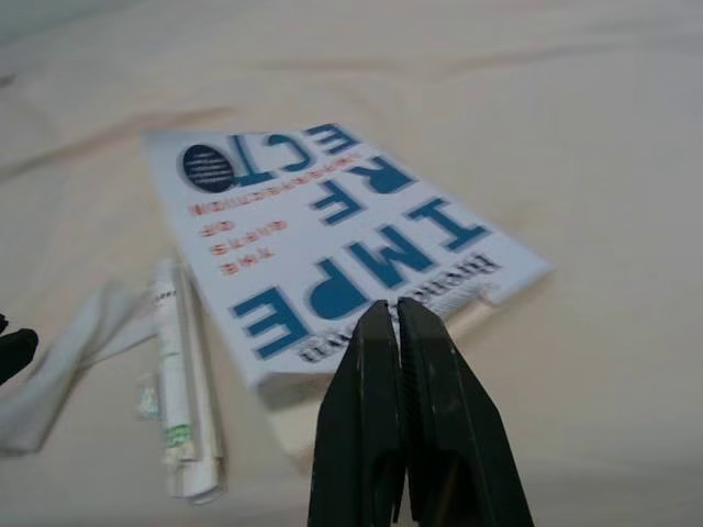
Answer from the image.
(1) Camera-to-spot at pixel (640,58) range? Roughly is fine.
Solution: ~31 centimeters
(2) When you look at this photo, can you tell me which of the two, the spot at pixel (285,245) or the spot at pixel (531,342), is positioned farther away from the camera that took it?
Solution: the spot at pixel (285,245)
(3) Measure the straight-line distance from the spot at pixel (586,71) to the spot at pixel (640,58). Roughly is fine.
Solution: ~3 centimeters
(4) farther from camera: the spot at pixel (207,116) or the spot at pixel (202,328)?
Solution: the spot at pixel (207,116)
(5) Between the spot at pixel (361,71) and the spot at pixel (586,71), what's closest to the camera?
Solution: the spot at pixel (586,71)
(6) Length of the straight line joining the spot at pixel (361,71) and the spot at pixel (531,342)? Roughly is fine.
Solution: ~30 centimeters
